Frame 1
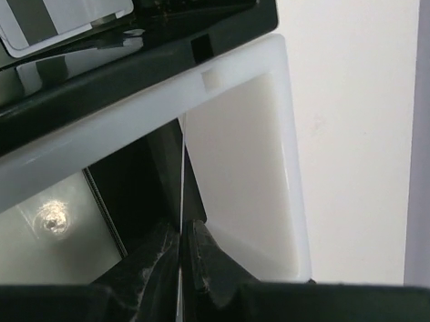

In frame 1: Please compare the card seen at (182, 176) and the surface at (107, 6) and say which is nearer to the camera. The surface at (107, 6).
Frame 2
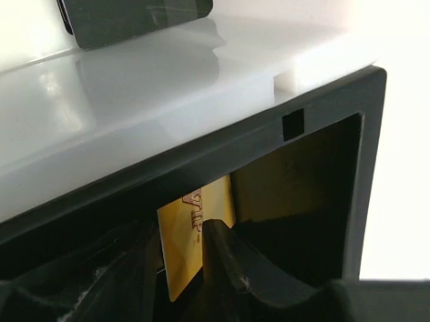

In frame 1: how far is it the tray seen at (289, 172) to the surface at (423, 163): Roughly 37cm.
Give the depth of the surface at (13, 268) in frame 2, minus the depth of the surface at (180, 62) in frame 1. -4cm.
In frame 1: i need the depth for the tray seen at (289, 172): Roughly 14cm.
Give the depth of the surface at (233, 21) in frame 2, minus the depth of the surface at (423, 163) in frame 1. -32cm.
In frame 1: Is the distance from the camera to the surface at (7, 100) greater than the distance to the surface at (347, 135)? No.
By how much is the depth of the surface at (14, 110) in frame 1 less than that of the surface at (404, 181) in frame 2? 23cm.
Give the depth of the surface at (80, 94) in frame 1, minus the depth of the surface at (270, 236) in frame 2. -9cm.
